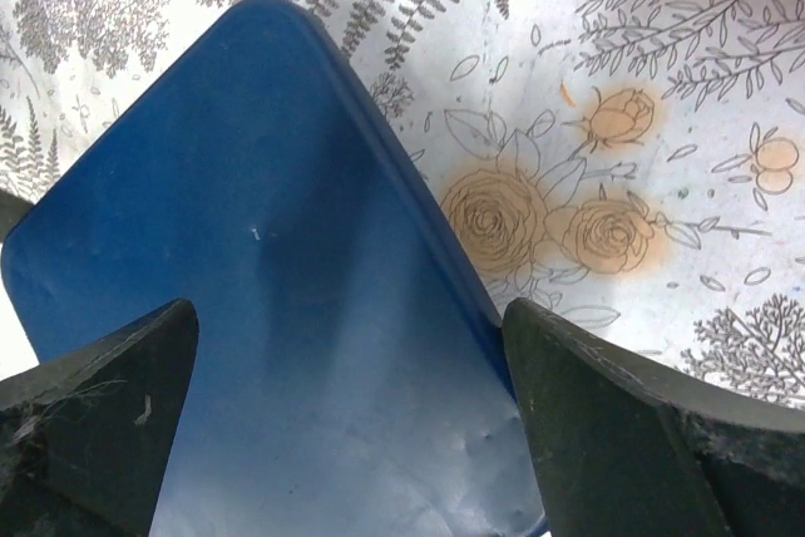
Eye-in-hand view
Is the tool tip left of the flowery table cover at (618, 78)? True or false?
true
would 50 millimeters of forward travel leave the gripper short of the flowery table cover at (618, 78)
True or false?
true
